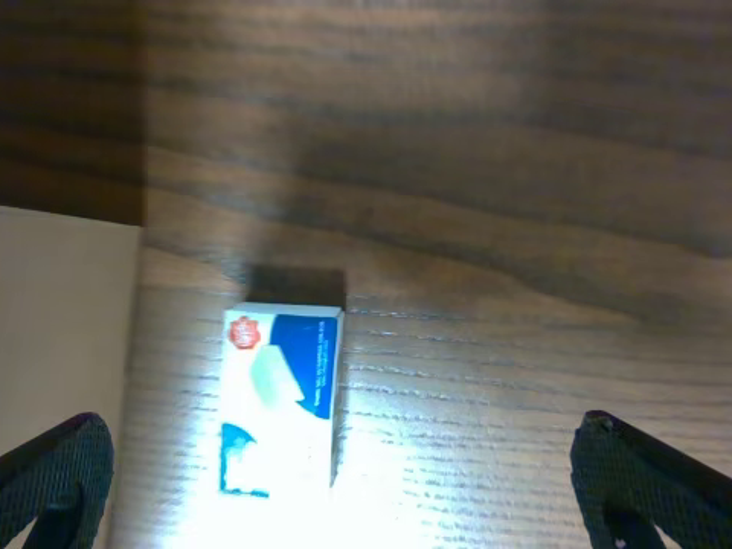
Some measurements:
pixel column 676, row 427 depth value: 5.5 in.
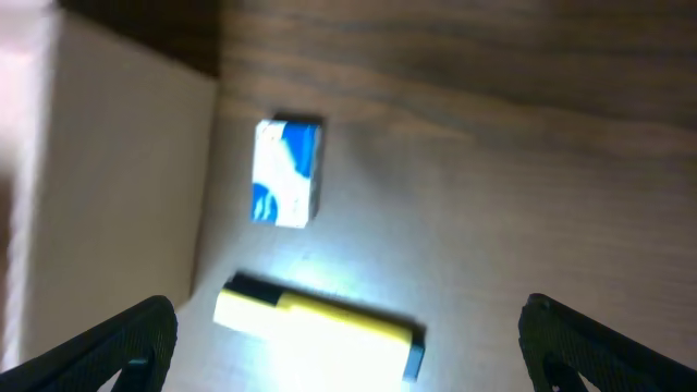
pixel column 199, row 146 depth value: 7.5 in.
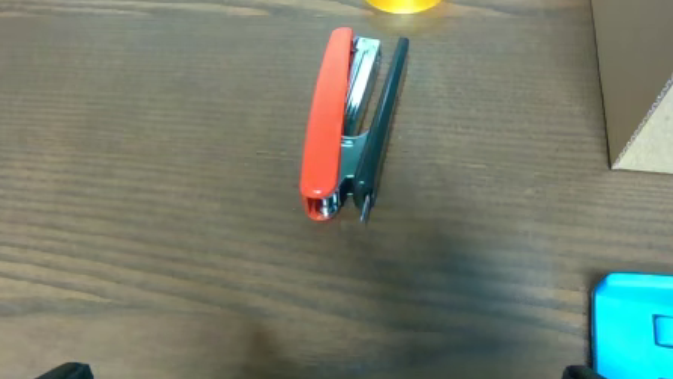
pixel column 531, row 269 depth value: 7.6 in.
